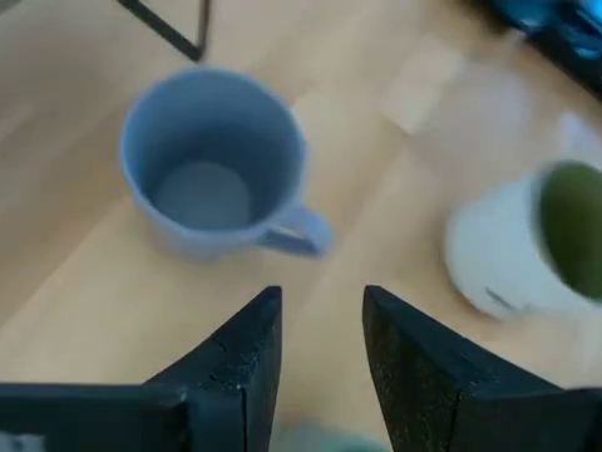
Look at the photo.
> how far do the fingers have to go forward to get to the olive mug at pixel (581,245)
18.2 centimetres more.
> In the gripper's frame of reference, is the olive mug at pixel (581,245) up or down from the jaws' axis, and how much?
The gripper should go 5.8 centimetres down.
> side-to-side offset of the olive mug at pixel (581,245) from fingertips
Probably 21.1 centimetres to the right.
